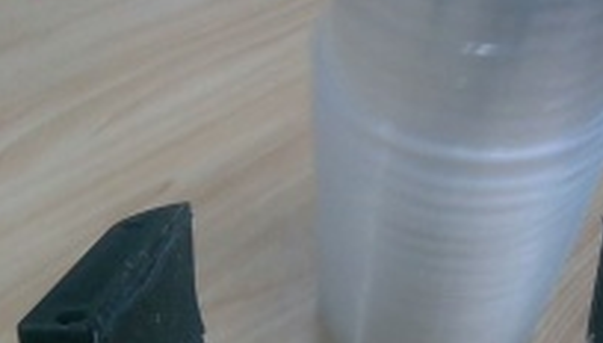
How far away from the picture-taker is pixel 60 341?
6.8 cm

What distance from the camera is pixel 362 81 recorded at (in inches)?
5.37

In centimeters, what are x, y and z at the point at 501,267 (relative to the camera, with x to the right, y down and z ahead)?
(4.8, 2.3, 15.1)

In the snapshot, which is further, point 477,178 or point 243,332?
point 243,332

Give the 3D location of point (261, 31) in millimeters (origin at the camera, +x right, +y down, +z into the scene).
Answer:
(-20, -70, 333)

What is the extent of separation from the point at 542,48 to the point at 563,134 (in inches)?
0.80

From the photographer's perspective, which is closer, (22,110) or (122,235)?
(122,235)

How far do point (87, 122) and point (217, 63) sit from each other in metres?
0.07

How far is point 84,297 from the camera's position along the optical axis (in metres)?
0.07

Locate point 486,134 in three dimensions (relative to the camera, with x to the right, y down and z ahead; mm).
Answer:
(37, -7, 129)

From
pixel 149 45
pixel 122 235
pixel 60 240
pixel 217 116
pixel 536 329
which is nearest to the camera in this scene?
pixel 122 235

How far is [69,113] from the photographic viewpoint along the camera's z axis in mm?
292

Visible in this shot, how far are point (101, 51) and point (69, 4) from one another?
0.169 ft

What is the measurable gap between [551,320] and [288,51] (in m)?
0.18

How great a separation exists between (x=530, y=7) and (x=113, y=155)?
196mm

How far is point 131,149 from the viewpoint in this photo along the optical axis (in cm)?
27.3

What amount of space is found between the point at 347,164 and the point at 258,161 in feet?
0.39

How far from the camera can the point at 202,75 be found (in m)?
0.31

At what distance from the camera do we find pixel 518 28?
118 millimetres

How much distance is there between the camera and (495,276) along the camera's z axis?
153 mm

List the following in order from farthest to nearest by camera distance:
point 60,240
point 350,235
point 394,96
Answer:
point 60,240, point 350,235, point 394,96

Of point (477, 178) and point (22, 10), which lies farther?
point (22, 10)

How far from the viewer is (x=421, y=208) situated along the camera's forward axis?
0.14 m
